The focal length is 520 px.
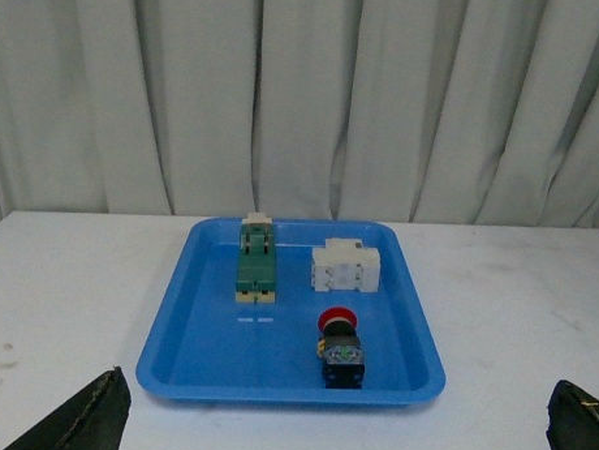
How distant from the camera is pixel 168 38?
0.638m

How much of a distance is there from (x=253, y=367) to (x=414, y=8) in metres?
0.443

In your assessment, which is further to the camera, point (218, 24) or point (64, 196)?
point (64, 196)

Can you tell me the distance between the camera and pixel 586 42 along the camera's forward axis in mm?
624

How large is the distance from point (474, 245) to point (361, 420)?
365mm

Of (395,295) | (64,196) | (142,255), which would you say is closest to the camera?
(395,295)

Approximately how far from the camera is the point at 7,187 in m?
0.752

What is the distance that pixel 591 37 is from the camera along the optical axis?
0.623m

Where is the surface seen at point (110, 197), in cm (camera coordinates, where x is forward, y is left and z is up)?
(75.0, 27.5, 3.9)

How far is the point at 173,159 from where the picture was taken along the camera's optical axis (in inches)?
28.33

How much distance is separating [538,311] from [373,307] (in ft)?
0.619

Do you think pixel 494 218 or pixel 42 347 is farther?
pixel 494 218

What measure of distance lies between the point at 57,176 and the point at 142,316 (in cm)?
31.0

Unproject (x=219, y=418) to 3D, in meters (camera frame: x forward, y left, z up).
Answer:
(0.431, 0.069, -0.165)

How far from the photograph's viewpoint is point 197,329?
1.734 feet

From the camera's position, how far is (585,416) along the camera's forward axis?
87 mm

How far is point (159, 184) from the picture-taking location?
0.739 meters

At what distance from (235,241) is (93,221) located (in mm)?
224

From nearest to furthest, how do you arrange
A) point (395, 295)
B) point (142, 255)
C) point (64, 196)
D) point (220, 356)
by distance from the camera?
point (220, 356), point (395, 295), point (142, 255), point (64, 196)

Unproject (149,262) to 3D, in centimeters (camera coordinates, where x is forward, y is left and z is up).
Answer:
(64.4, 18.8, -4.8)

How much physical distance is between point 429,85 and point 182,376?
18.20 inches

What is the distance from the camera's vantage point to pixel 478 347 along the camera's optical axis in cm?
52.8

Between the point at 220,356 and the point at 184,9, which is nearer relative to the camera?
the point at 220,356
